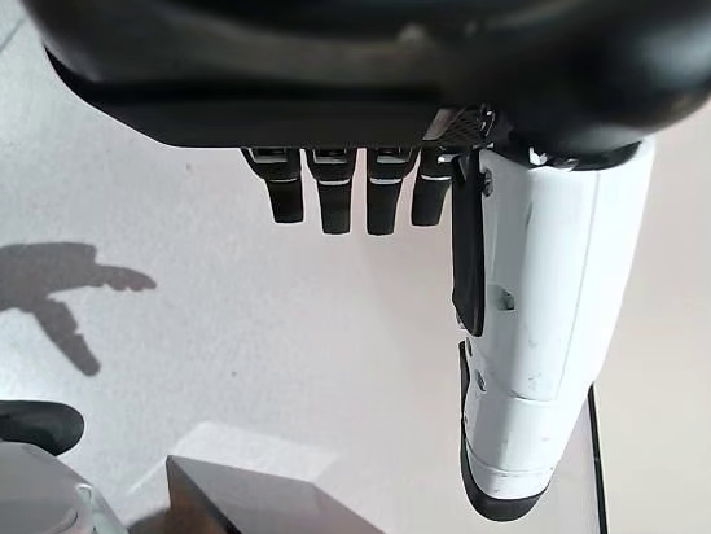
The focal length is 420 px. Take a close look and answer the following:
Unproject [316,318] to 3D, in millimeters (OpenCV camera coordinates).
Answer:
(-74, 96, 792)

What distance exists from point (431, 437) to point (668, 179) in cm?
111.3

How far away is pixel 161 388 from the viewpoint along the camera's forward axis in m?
0.591

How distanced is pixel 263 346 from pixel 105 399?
234 mm

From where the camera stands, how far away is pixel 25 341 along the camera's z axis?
0.505 metres

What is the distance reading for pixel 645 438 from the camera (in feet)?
4.366

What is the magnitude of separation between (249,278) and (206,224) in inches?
4.32

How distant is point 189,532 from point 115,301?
0.305m

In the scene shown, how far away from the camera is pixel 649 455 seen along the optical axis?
132.5cm

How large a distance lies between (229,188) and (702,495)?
158.3 centimetres

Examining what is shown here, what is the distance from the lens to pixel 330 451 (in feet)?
2.522

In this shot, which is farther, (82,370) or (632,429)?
(632,429)

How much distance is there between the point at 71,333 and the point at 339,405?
0.455 m

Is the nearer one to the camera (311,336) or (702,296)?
(311,336)

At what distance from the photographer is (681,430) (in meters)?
1.277

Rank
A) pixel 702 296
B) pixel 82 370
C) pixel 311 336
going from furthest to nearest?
pixel 702 296 > pixel 311 336 > pixel 82 370

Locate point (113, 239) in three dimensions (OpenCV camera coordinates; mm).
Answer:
(-332, -38, 583)

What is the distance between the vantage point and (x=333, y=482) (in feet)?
2.493

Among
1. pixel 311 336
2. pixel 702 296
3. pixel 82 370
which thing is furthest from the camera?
pixel 702 296

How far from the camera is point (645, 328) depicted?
52.65 inches

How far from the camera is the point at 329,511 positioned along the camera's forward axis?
0.596m

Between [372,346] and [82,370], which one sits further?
[372,346]

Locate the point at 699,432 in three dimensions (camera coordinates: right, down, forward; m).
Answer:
(1.033, 0.495, 1.248)
